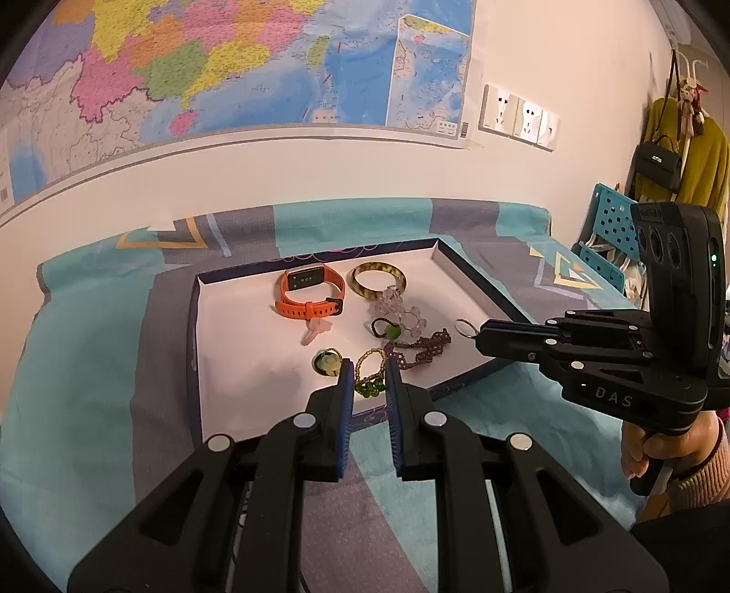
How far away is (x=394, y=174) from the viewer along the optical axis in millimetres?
404

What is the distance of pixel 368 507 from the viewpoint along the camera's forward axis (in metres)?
0.139

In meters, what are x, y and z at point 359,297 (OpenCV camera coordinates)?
(-0.008, 0.003, 0.292)

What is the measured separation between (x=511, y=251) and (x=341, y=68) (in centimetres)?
38.0

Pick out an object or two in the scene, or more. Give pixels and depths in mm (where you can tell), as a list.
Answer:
- tray [201, 319]: 234 mm
- cloth-covered bench [91, 411]
- green bead bracelet [367, 377]

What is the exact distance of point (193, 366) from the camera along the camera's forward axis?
0.173 meters

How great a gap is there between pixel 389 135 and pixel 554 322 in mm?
338

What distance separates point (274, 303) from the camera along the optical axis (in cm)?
27.0

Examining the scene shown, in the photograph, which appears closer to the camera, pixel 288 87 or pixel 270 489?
pixel 270 489

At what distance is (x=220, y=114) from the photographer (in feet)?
0.845

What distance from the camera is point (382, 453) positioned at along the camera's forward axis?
0.170 m

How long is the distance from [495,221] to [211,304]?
0.515 m

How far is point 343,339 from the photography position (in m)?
0.246

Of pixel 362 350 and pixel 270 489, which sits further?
pixel 362 350

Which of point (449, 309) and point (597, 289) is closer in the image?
point (449, 309)

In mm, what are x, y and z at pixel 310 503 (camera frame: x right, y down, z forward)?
(-35, 130, 136)

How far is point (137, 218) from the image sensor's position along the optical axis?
0.281 m

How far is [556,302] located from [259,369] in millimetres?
372
